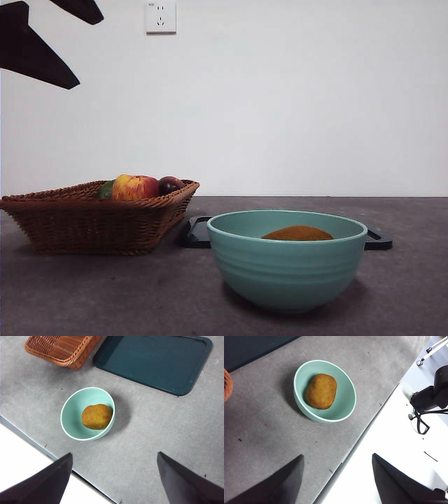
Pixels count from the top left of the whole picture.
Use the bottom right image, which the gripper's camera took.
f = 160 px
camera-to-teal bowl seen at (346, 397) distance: 32.2 centimetres
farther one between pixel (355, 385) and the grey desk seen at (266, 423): pixel (355, 385)
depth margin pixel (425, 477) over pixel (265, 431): 14.5 centimetres
